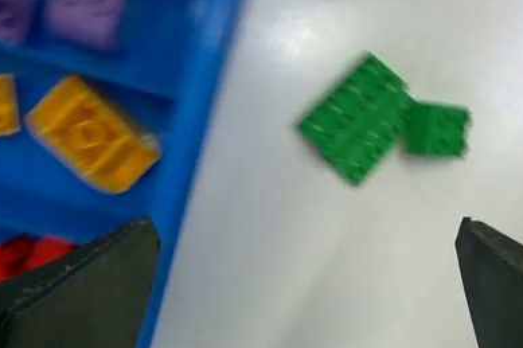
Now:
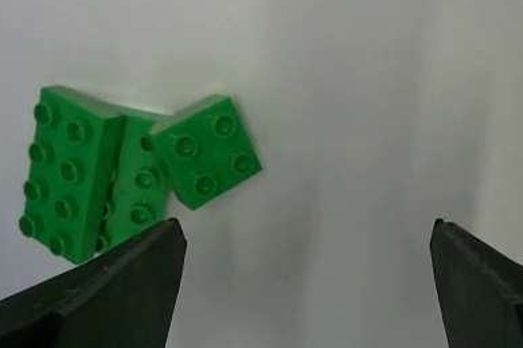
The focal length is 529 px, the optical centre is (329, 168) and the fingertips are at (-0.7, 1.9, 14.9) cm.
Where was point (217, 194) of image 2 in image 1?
[422, 156]
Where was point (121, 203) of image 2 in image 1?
[364, 138]
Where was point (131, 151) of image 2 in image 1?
[389, 111]
